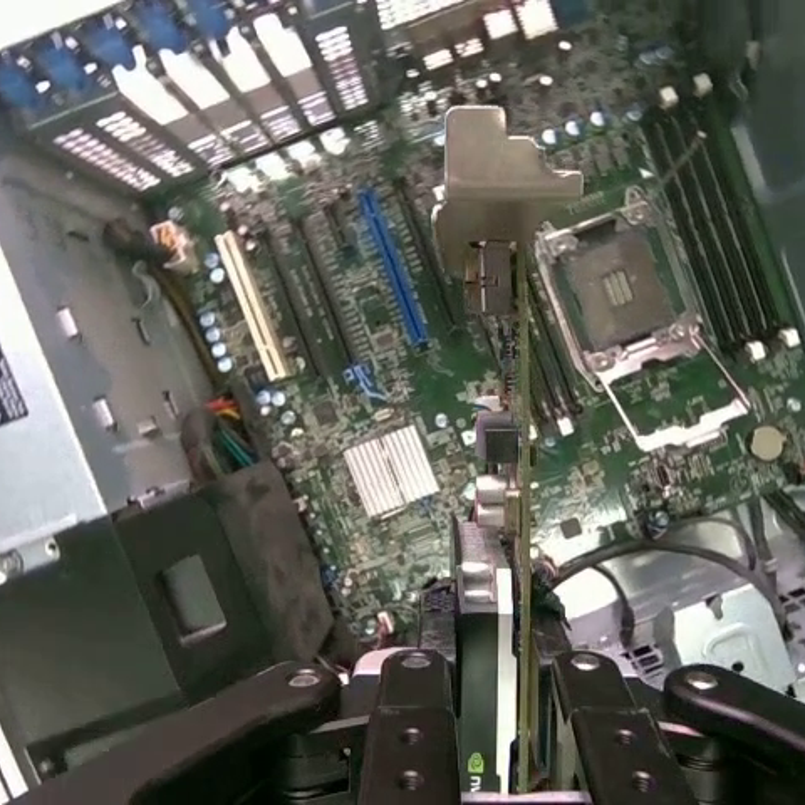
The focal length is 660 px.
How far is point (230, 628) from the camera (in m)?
0.262
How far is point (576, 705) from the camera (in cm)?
9.2
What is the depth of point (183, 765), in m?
0.077
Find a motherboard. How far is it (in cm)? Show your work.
Location: (676, 394)
Opposite edges: (242, 413), (759, 217)
Size in the image = sqrt((759 - 242)**2 + (413 - 217)**2) = 553 px
True size ~ 31.3 cm
Depth = focal length * true size / size in the image = 660 * 31.3 / 553 = 37.4 cm
